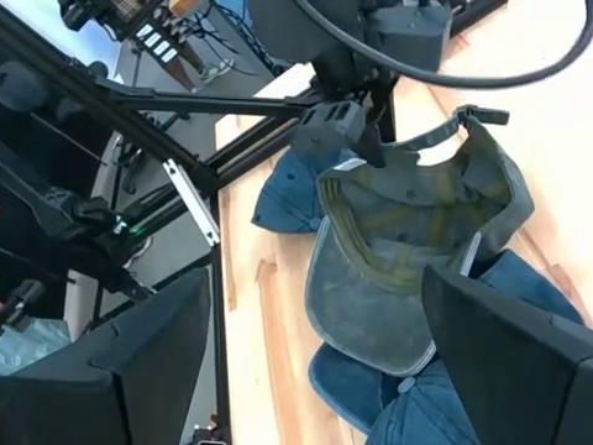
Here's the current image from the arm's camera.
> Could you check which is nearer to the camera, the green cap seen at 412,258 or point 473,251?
point 473,251
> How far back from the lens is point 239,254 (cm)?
~60.3cm
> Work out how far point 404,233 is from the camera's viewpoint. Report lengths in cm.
~42.7cm
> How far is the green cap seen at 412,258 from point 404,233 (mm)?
~34mm
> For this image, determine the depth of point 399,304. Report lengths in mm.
~382mm
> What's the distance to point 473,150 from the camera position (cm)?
~36.8cm
